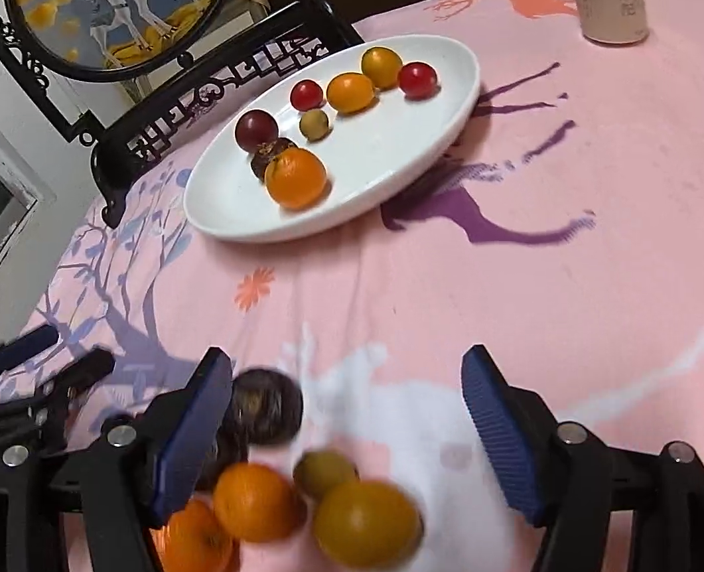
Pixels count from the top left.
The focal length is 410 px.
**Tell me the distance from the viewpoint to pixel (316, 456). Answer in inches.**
6.1 in.

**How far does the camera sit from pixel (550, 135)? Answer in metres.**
0.218 m.

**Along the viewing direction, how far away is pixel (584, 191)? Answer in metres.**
0.187 m.

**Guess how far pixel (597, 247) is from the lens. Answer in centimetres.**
16.8 cm.

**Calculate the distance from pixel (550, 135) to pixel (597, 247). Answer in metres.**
0.090 m.

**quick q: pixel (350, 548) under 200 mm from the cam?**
Yes.

